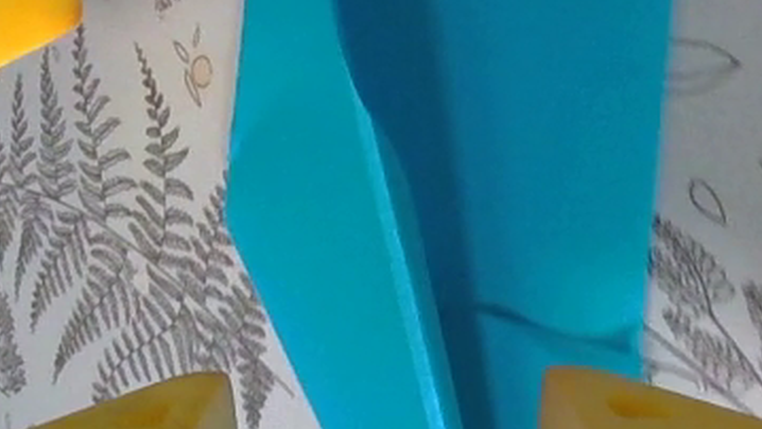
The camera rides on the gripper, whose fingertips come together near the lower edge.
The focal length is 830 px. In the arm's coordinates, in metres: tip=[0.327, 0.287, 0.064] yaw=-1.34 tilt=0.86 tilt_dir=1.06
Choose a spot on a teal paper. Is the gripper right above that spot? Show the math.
Teal paper: pixel (444, 141)
Going straight down, the gripper lands at: (587, 338)
Gap right in the image ≈ -0.024 m
Gap up in the image ≈ 0.032 m
Image right, in the arm's axes = (cos(yaw), sin(yaw)) = (cos(-1.34), sin(-1.34)) = (0.229, -0.973)
Image up, in the arm's axes = (-sin(yaw), cos(yaw)) = (0.973, 0.229)
Move = gap right × image right + gap up × image up = -0.024 × (0.229, -0.973) + 0.032 × (0.973, 0.229) = (0.026, 0.031) m
Goal = tip + move = (0.327, 0.287) + (0.026, 0.031) = (0.353, 0.318) m
Distance to move = √(0.026² + 0.031²) = 0.040 m
Lined up (within 0.02 m)? 0.040 ≥ 0.02, so no
